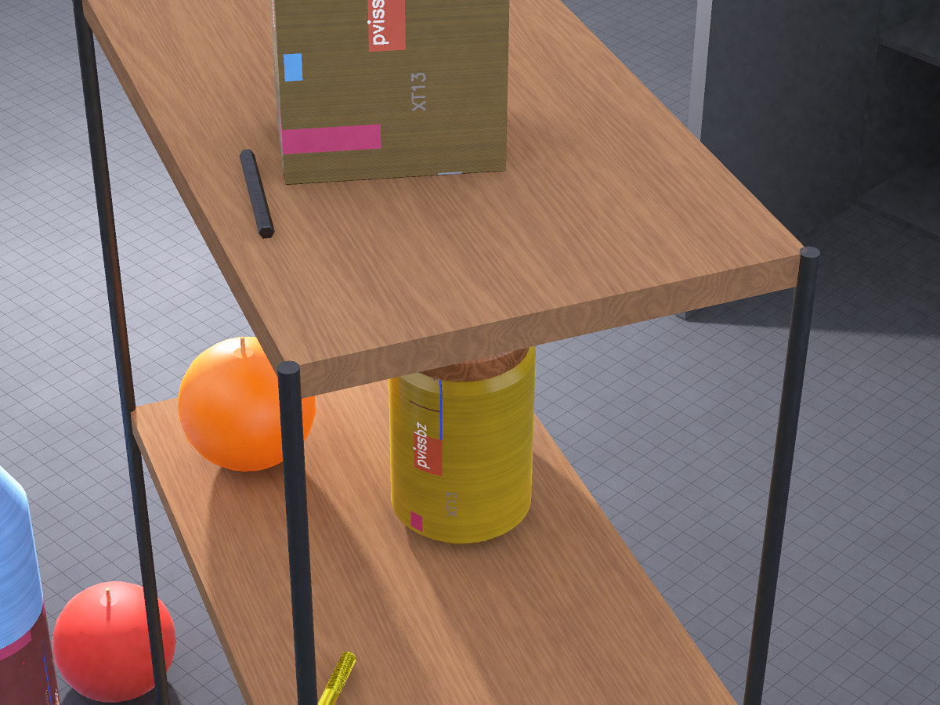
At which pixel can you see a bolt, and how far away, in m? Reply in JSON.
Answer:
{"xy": [338, 679], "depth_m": 0.974}

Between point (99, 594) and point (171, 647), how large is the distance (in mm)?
62

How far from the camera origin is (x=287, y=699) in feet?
3.20

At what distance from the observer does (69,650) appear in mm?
1331

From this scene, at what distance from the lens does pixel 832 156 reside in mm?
1848

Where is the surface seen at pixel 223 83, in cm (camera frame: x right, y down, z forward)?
(-11.5, -12.6, 92.2)

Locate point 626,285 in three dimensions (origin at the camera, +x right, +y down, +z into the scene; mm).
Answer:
(62, -27, 785)

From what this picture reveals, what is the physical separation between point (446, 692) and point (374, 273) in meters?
0.28

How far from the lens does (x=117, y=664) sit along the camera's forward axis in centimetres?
132.5

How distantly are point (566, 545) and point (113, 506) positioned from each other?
1.894 feet

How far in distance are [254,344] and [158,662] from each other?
0.29 m

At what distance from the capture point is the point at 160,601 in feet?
4.48

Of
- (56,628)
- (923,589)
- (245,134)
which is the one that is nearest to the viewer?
(245,134)

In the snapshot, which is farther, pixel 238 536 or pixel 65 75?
pixel 65 75

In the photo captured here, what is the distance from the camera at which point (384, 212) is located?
82.9 cm

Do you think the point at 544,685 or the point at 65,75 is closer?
the point at 544,685

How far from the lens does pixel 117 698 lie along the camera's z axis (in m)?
1.34

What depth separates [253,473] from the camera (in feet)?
3.67
